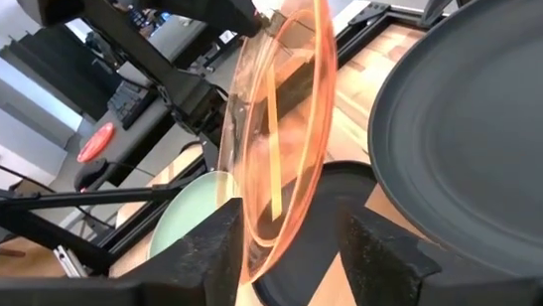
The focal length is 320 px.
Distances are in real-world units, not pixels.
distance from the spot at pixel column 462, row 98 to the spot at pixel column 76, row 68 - 5.009 meters
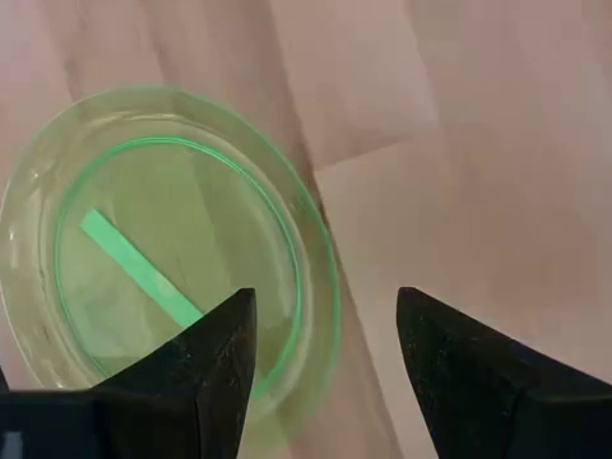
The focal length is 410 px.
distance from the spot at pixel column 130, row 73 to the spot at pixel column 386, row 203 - 0.115 meters
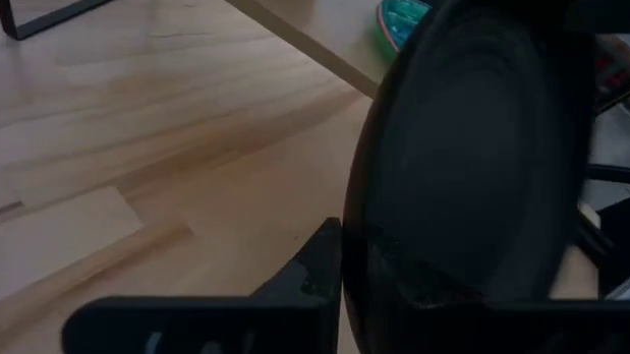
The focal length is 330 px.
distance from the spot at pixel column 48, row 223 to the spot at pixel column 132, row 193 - 0.053 meters
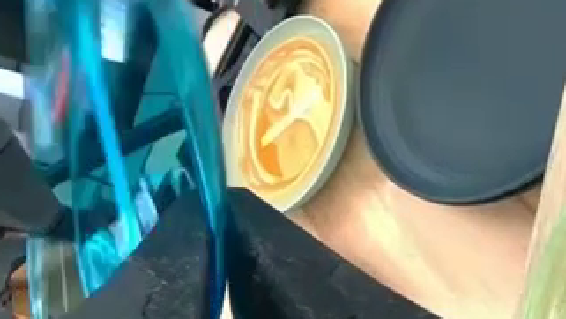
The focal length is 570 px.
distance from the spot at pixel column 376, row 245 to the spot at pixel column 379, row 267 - 0.016 meters
